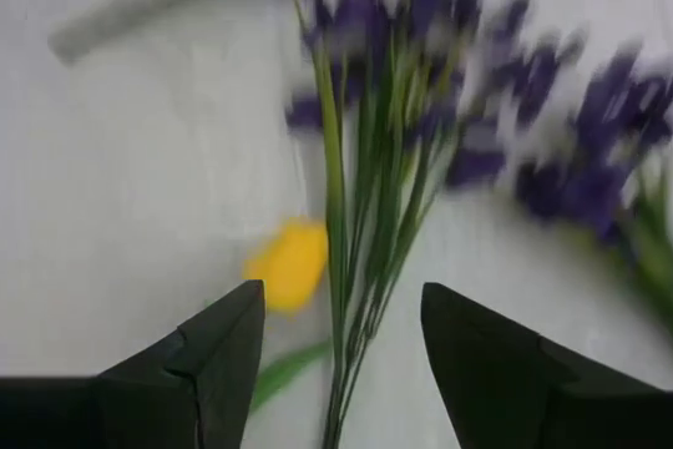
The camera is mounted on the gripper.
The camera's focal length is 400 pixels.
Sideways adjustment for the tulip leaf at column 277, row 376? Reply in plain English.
Around 0.026 m to the left.
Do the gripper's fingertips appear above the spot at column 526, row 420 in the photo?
Yes.
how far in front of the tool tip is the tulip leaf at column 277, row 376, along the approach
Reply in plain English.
Roughly 0.064 m ahead of the tips.
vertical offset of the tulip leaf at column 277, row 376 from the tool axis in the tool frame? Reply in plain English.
The tulip leaf at column 277, row 376 is 0.083 m down.
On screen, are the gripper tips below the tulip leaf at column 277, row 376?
No.
